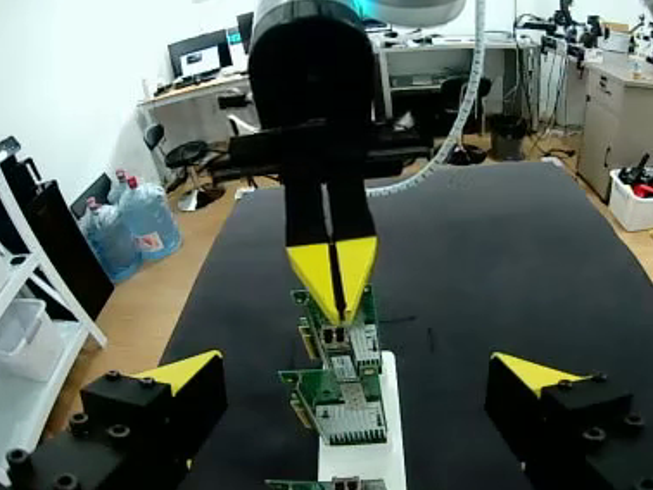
The camera sees pixel (201, 62) at a depth of 260.7 cm.
The camera is separated from pixel (249, 368) by 41.5 cm.
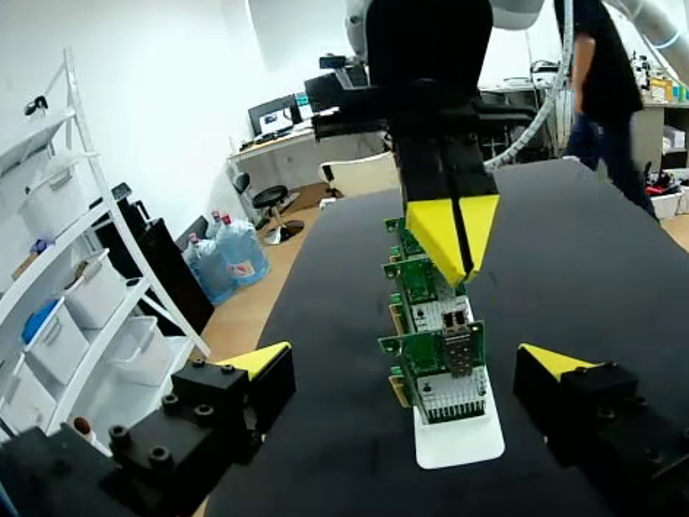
The camera sees pixel (497, 443) at a depth of 21.7 cm.
The camera is separated from pixel (213, 28) by 231.6 cm.
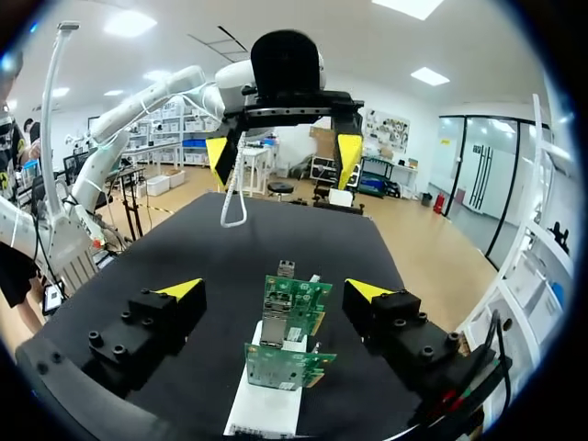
The camera sees pixel (441, 254) at a depth of 178.2 cm.
The camera is separated from pixel (361, 63) by 292.1 cm.
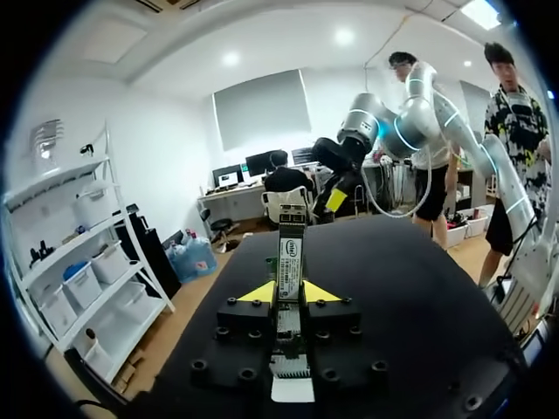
The camera sees pixel (134, 173) at a depth of 150.6 cm.
The camera is separated from pixel (408, 187) by 205.8 cm.
